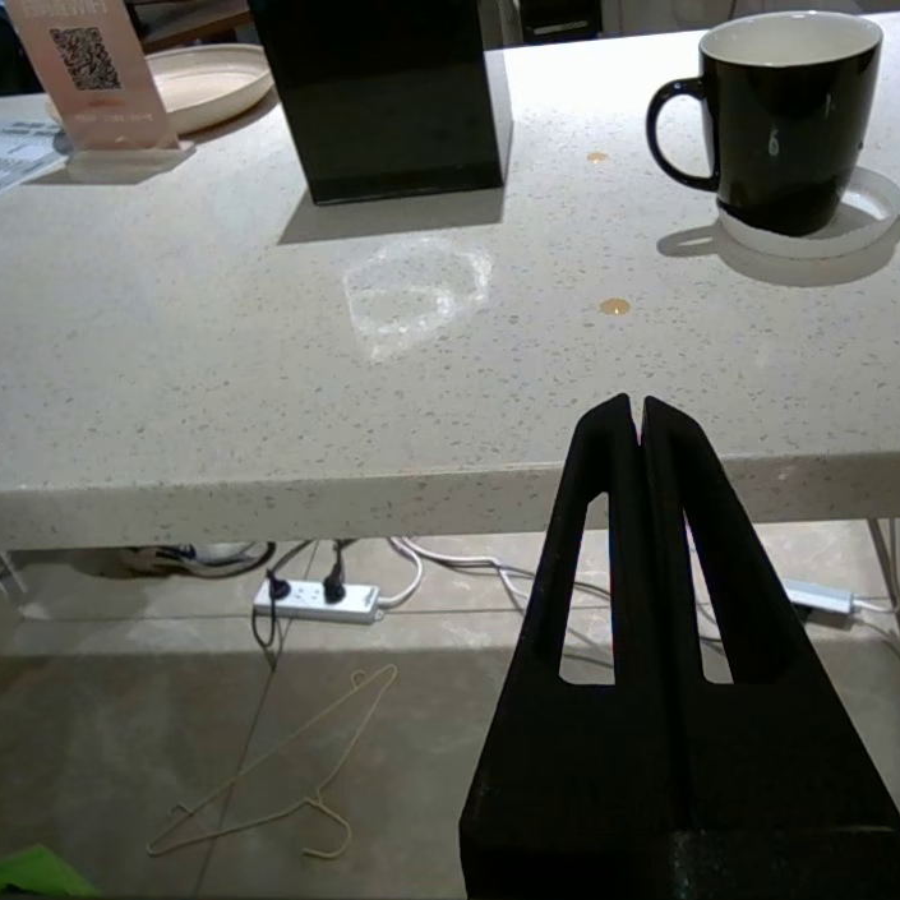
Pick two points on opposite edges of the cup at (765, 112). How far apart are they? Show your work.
True size ≈ 10.8 cm
Opposite edges: (662, 88), (865, 136)
Size in the image = √((865 - 662)² + (136 - 88)²) = 209 px
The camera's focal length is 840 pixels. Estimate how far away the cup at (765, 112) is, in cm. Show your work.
Depth = focal length · true size / size in the image = 840 · 10.8 / 209 = 43.4 cm
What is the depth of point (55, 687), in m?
1.362
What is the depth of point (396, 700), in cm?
128.2
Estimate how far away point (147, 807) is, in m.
1.204
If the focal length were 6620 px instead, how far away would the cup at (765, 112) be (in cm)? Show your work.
Depth = focal length · true size / size in the image = 6620 · 10.8 / 209 = 342.1 cm
